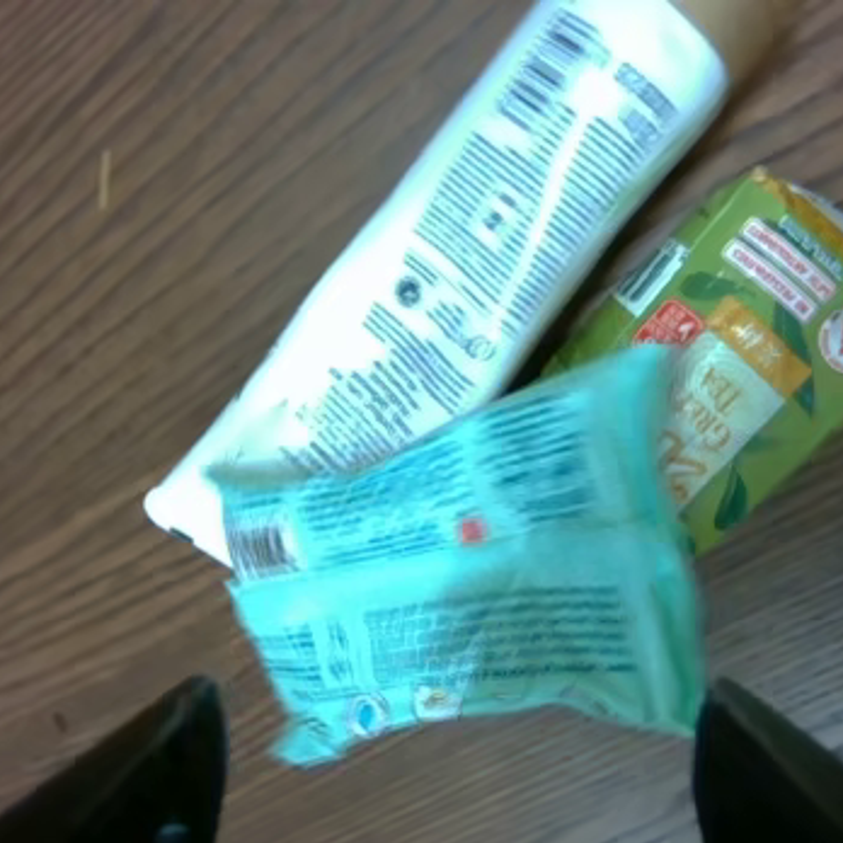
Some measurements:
Question: fingertips to the barcode seen at (652, 274), forward component along the gripper's axis only?
Answer: 5 inches.

Question: In the image from the wrist camera, what shift lines the gripper up on the green-banded packet seen at (771, 289)?
Answer: Right: 3 inches / up: 1 inch.

Question: What two moves in the plane normal to the approach direction would put the TCP in line with the barcode seen at (652, 274)?
Answer: Right: 2 inches / up: 1 inch.

Question: Determine the displacement, expressed in the gripper frame, that brings the fingertips to the tube seen at (589, 107).
Answer: Right: 1 inch / up: 3 inches / forward: 5 inches.

Question: If the end effector travels 5 inches straight along where it's pointed, does it stop short of the teal packet seen at (466, 580)?
Answer: No.

Question: would 2 inches of forward travel leave the gripper short of the green-banded packet seen at (771, 289)
Answer: Yes.

